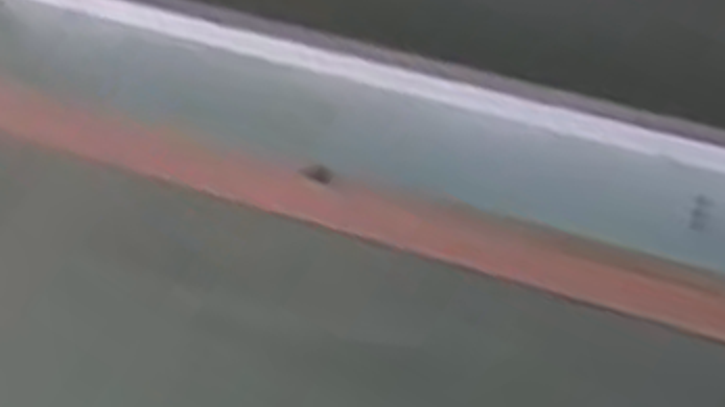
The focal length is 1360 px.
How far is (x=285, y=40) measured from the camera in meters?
1.019

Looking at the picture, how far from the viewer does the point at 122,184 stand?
999mm

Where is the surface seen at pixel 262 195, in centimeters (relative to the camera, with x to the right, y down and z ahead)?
(-7.1, -0.6, 96.5)

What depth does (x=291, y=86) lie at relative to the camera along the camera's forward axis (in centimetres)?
101.1

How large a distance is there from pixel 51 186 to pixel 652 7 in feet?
1.754

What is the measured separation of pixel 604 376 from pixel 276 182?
261mm

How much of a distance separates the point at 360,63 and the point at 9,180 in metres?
0.281

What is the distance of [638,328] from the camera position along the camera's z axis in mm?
882

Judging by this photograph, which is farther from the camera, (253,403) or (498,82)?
(498,82)

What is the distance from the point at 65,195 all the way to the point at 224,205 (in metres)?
0.124

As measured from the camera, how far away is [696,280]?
2.815 feet

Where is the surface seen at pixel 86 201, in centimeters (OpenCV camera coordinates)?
(-20.4, -0.2, 100.0)

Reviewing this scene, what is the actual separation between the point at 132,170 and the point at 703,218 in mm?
408

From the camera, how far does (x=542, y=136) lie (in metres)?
0.978

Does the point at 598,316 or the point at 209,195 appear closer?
the point at 598,316

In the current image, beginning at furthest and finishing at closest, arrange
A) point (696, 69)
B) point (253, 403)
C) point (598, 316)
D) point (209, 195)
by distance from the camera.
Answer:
point (696, 69) > point (209, 195) > point (598, 316) > point (253, 403)

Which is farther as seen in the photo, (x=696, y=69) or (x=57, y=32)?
(x=696, y=69)

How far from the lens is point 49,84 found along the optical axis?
3.372 feet

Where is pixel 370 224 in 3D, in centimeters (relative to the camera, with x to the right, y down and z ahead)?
(0.6, 1.4, 93.8)

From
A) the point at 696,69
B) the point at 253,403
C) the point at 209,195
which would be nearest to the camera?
the point at 253,403

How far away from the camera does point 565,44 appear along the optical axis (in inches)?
48.25

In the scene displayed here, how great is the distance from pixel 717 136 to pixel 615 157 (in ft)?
0.234

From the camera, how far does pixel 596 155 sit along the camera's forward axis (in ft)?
3.189
